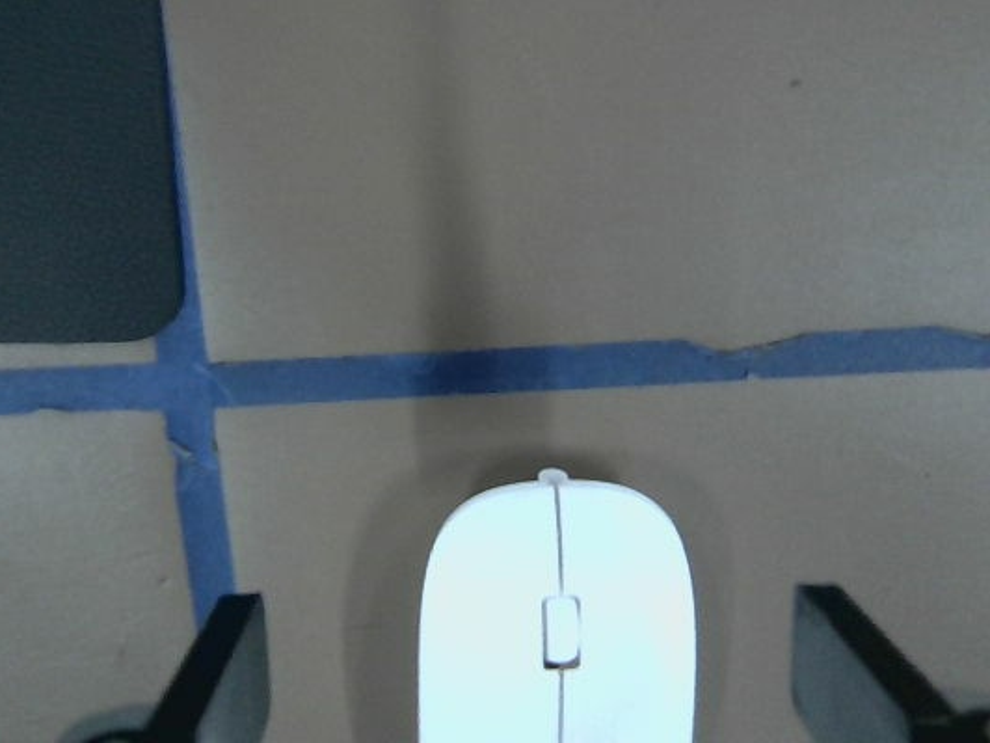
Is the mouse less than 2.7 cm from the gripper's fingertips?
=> yes
